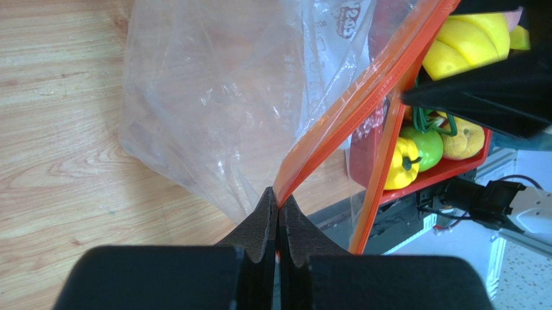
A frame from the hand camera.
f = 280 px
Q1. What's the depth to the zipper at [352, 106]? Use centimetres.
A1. 12.0 centimetres

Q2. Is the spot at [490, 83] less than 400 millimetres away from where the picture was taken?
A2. Yes

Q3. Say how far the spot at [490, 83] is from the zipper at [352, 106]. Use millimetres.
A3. 90 millimetres

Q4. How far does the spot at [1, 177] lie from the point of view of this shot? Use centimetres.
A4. 24.7 centimetres

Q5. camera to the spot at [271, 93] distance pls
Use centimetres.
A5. 35.3 centimetres

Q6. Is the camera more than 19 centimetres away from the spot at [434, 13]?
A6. No

